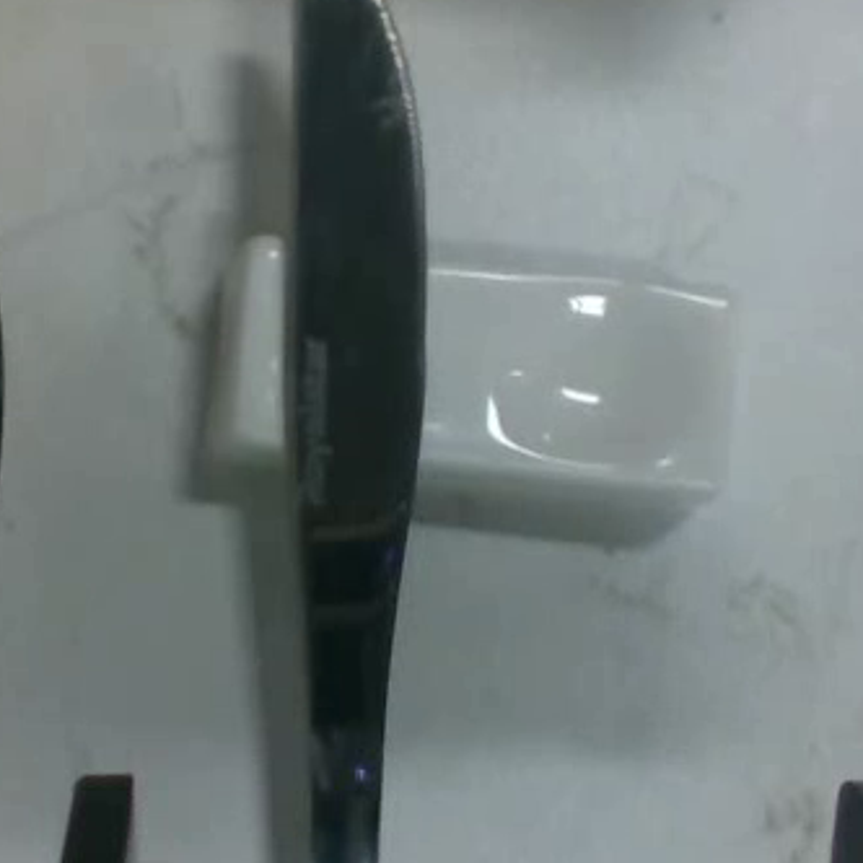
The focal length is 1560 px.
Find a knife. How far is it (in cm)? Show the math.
Pixel: (361, 242)
Edges: (295, 484), (412, 487)
Span in pixels = sqrt((412 - 295)^2 + (487 - 484)^2) = 117 px
Actual span ≈ 1.6 cm
Distance = focal length * actual span / span in pixels = 1560 * 1.6 / 117 = 21.3 cm
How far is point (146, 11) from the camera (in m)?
0.234
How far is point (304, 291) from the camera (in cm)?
21.3
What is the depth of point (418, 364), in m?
0.211
